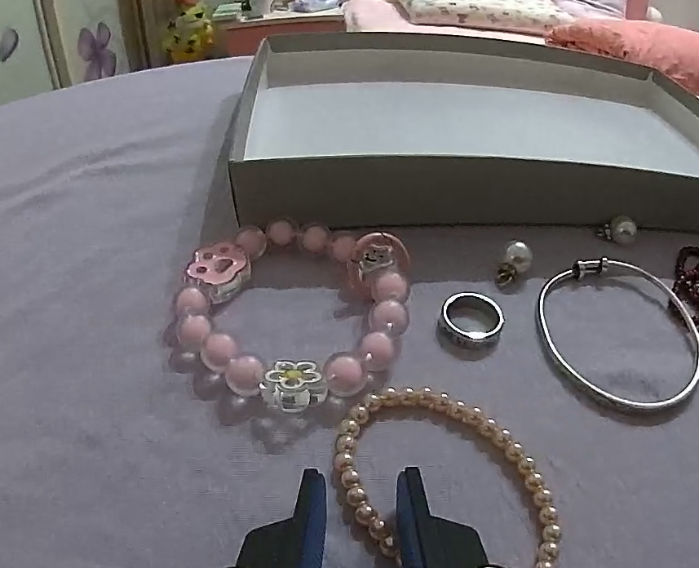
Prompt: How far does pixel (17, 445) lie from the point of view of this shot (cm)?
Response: 12.6 cm

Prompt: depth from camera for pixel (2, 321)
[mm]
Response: 165 mm

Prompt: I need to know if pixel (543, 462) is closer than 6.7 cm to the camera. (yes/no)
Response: No

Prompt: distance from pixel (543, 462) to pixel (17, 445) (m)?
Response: 0.158 m

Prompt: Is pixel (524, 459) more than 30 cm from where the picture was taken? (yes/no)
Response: No

